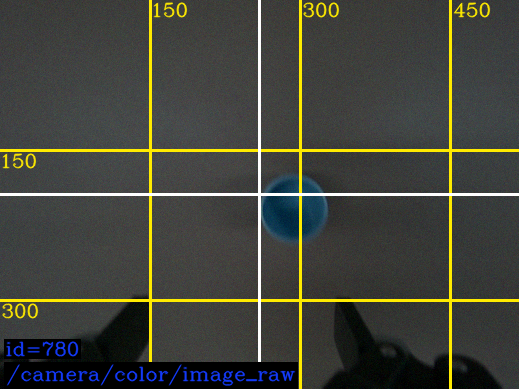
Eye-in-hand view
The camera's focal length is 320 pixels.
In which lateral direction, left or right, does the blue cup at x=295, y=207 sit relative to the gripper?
right
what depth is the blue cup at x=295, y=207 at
455 mm
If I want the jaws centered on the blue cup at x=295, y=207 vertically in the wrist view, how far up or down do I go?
up by 22 mm
